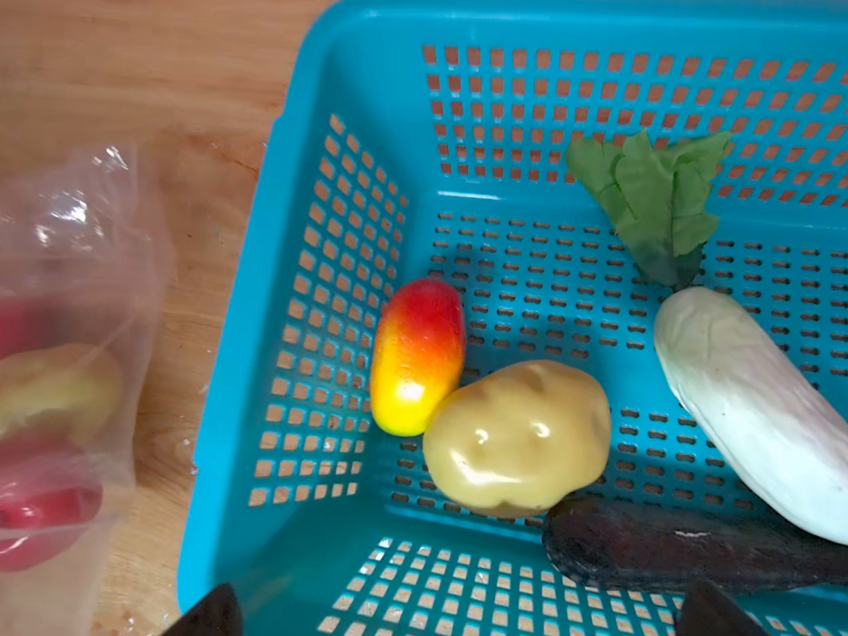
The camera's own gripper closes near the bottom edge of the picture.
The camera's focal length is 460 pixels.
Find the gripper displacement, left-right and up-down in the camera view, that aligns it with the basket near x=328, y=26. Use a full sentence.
For the TCP to aim directly at the basket near x=328, y=26, the required in-plane correction is 0.057 meters left and 0.114 meters up.
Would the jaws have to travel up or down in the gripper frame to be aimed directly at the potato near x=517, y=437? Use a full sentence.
In the end effector's frame, pointing straight at the potato near x=517, y=437 requires the gripper to move down.
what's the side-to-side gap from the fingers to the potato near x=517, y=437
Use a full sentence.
For the fingers to line up with the potato near x=517, y=437, the hand should shift 0.027 meters right.
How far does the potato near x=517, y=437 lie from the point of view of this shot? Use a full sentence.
The z-distance from the camera to the potato near x=517, y=437 is 0.208 meters.
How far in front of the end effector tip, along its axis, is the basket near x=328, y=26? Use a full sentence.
Counting only the direction the gripper points, the basket near x=328, y=26 is ahead of the jaw tips by 0.181 meters.
